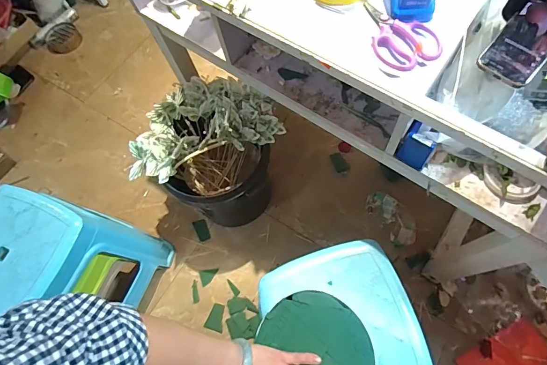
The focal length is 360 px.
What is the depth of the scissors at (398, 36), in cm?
56.4
